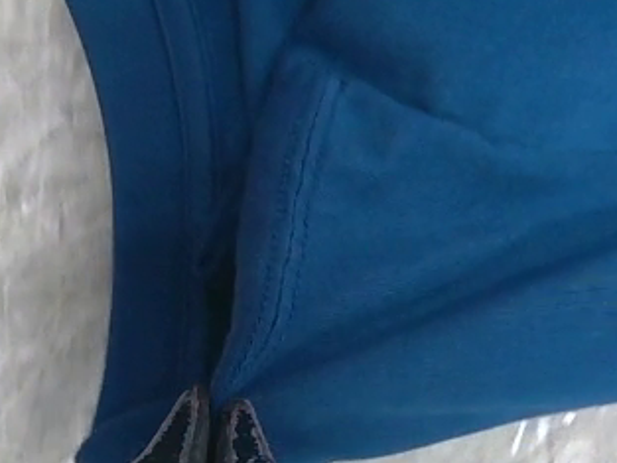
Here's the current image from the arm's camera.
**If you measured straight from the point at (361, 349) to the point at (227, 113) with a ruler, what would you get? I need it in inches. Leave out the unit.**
2.6

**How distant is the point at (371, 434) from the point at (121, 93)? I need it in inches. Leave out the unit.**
4.4

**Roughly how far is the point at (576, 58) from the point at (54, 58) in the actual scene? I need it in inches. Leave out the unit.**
5.1

